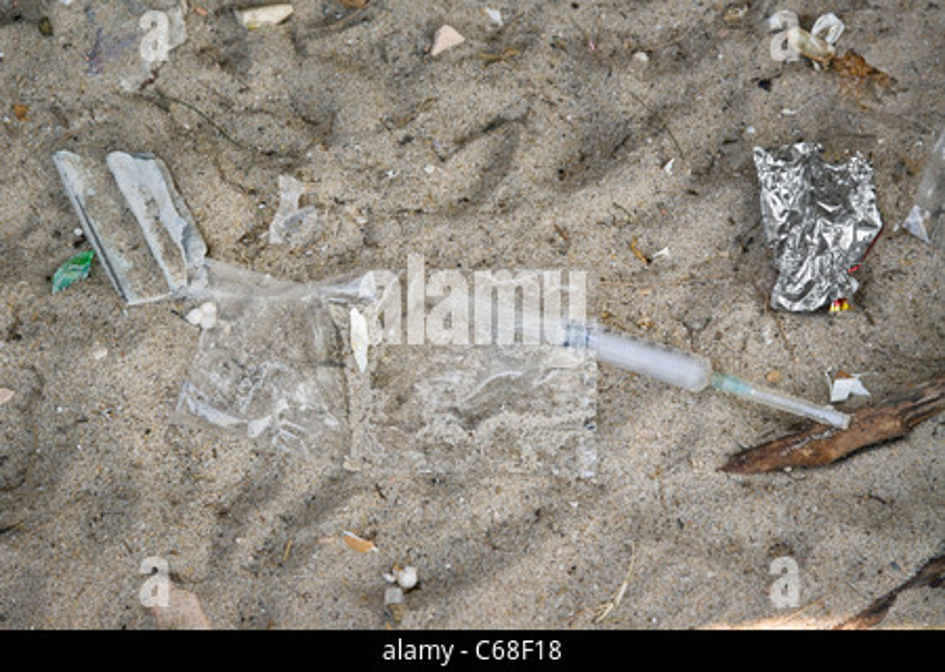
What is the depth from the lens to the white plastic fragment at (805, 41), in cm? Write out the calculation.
Edges: (768, 28), (845, 28)
True size across the view ≈ 22.8 cm
Size in the image = 845 - 768 = 77 px
Focal length ≈ 720 px
Distance from the camera = focal length × true size / size in the image = 720 × 22.8 / 77 = 213.2 cm
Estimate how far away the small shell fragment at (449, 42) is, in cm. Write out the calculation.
Edges: (429, 53), (464, 37)
True size across the view ≈ 11.5 cm
Size in the image = √((464 - 429)² + (53 - 37)²) = 38 px
Distance from the camera = focal length × true size / size in the image = 720 × 11.5 / 38 = 217.9 cm
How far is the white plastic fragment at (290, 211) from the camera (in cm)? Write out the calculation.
Edges: (290, 175), (290, 249)
True size across the view ≈ 21.3 cm
Size in the image = 249 - 175 = 74 px
Distance from the camera = focal length × true size / size in the image = 720 × 21.3 / 74 = 207.2 cm
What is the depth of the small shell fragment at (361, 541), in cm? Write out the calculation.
Edges: (342, 536), (375, 550)
True size across the view ≈ 9.6 cm
Size in the image = √((375 - 342)² + (550 - 536)²) = 36 px
Distance from the camera = focal length × true size / size in the image = 720 × 9.6 / 36 = 192.0 cm
